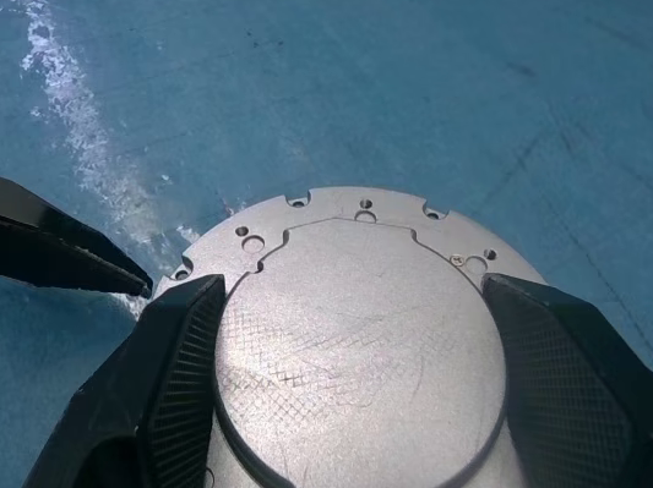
how far apart pixel (26, 196) and pixel (48, 107)
[A] 84mm [B] 150mm
Answer: A
Next: depth of pixel (468, 40) minus depth of pixel (48, 107).
[A] 46mm [B] 67mm
Answer: A
From where this photo was taken, how far away is pixel (275, 270)?
[A] 105mm [B] 175mm [C] 63mm
Answer: A
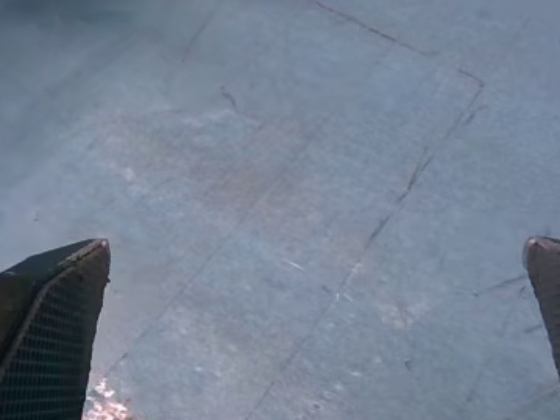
how far apart pixel (122, 252) and pixel (120, 74)
[A] 77mm [B] 150mm
Answer: A
From where this photo was taken, how far away is pixel (22, 130)?
[A] 400mm [B] 204mm [C] 561mm [D] 285mm
Answer: B
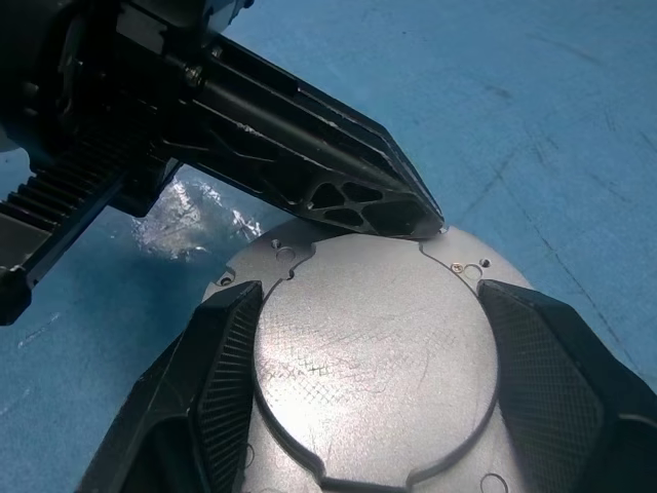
how far apart pixel (219, 341) and pixel (301, 297)
[A] 55mm [B] 8mm [C] 15mm [D] 29mm
Answer: D
From where this photo was taken, how far away is pixel (368, 313)?
[A] 44mm [B] 95mm
Answer: B
